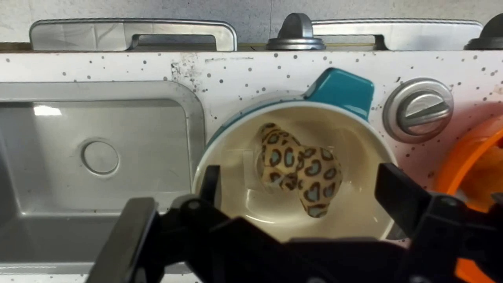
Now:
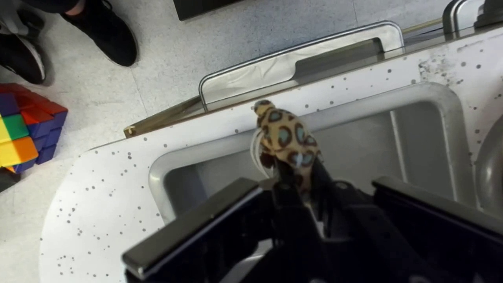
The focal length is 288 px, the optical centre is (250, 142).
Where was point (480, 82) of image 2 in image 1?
[221, 96]
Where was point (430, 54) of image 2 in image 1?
[181, 57]
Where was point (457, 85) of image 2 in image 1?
[202, 93]
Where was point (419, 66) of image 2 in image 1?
[172, 65]
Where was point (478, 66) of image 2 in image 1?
[221, 81]
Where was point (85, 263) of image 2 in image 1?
out of view
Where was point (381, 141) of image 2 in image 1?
[177, 131]
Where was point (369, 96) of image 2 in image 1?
[124, 81]
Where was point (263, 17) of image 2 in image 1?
out of view
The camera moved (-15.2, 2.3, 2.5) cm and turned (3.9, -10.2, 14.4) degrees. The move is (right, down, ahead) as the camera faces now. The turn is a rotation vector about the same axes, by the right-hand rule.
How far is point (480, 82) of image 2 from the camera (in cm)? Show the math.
Match in image 1: (221, 96)
Lens distortion: small
Without the rotation = (221, 96) rotated by (-3.9, 10.2, -14.4) degrees = (264, 118)
Shift in x = 264 - 480 = -216 px
Pixels from centre = 264 - 250 = 14 px
Depth = (focal length * move right - pixels from centre * move ahead) / shift = (288 * (-15.2) - 14 * 2.5) / (-216) = (-4377.6 - 35) / (-216) = -4412.6 / (-216) = 20.4 cm
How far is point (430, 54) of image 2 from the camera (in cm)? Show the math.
Match in image 1: (181, 57)
Lens distortion: small
Without the rotation = (181, 57) rotated by (-3.9, 10.2, -14.4) degrees = (218, 93)
Shift in x = 218 - 430 = -212 px
Pixels from centre = 218 - 250 = -32 px
Depth = (focal length * move right - pixels from centre * move ahead) / shift = (288 * (-15.2) - (-32) * 2.5) / (-212) = (-4377.6 - (-80)) / (-212) = -4297.6 / (-212) = 20.3 cm
